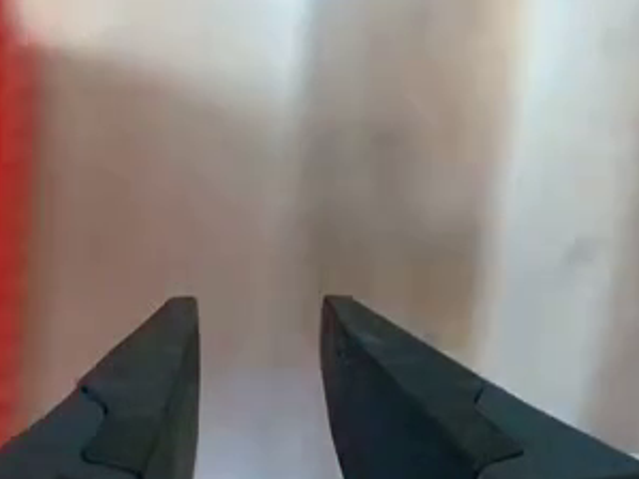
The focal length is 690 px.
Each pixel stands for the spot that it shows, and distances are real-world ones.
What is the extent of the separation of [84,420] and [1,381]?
0.096 metres

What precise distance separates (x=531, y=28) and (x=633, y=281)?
5.7 cm

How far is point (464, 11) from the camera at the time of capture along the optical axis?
14.9 cm

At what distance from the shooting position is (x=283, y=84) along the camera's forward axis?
0.481ft

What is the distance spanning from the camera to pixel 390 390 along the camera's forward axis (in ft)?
0.260

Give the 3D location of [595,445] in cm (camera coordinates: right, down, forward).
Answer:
(2.4, 1.9, 6.8)

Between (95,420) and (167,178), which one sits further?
(167,178)

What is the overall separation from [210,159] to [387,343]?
71mm

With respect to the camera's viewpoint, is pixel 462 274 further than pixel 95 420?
Yes

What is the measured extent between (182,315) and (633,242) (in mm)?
104

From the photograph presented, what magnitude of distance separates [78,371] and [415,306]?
75 mm

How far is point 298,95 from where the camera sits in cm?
14.7

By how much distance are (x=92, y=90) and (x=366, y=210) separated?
0.064 metres

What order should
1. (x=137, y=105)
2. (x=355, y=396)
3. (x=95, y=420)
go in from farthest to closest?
(x=137, y=105) > (x=355, y=396) > (x=95, y=420)

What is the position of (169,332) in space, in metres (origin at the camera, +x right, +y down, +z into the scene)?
(-0.020, 0.012, 0.089)

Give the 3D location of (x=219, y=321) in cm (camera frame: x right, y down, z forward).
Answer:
(-2.2, 1.8, 15.0)

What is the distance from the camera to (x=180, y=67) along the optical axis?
14.4 centimetres

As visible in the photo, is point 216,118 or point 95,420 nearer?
point 95,420

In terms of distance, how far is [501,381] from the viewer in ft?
0.515

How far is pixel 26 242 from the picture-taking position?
0.473 feet

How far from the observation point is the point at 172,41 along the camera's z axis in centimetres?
14.3

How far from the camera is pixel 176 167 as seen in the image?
146 mm

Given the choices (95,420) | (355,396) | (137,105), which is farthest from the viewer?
(137,105)
